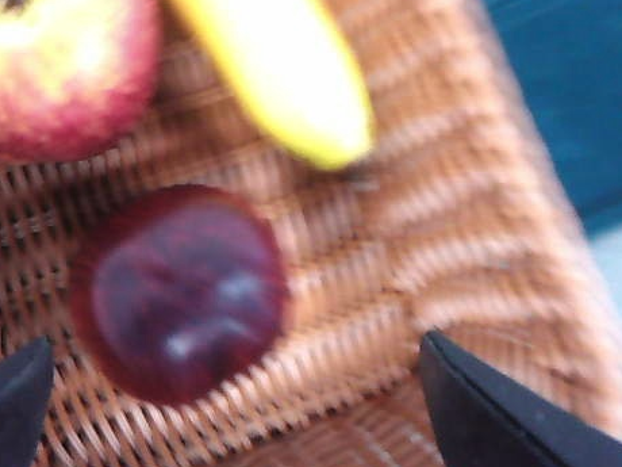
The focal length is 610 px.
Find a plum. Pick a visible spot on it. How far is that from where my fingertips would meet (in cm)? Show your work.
Where the fingertips would meet: at (243, 352), depth ≈ 12.3 cm
Plum: at (179, 293), depth ≈ 14.9 cm
Forward = object depth − fingertip depth = 14.9 − 12.3 = 2.6 cm
Right of the fingertips ≈ -1.5 cm
Down from the fingertips ≈ -0.8 cm
Distance = √(forward² + right² + down²) = √(2.6² + (-1.5)² + (-0.8)²) = 3.1 cm
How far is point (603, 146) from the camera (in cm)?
23.9
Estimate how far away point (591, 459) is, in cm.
7.7
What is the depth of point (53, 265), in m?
0.206
